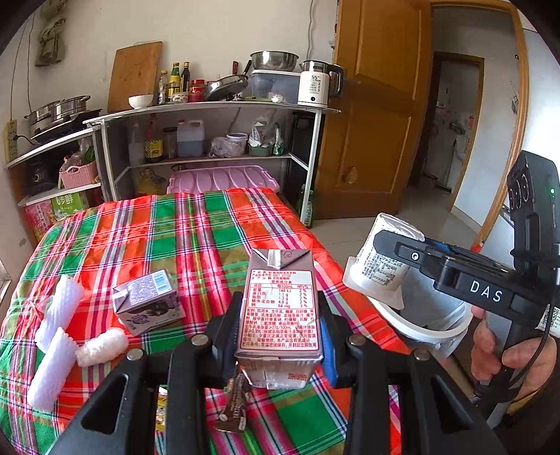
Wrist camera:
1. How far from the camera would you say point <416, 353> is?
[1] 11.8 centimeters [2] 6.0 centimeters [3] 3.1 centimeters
[2]
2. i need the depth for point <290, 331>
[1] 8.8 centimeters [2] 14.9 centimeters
[1]
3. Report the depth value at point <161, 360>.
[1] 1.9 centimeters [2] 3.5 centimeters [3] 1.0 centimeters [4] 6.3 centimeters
[4]
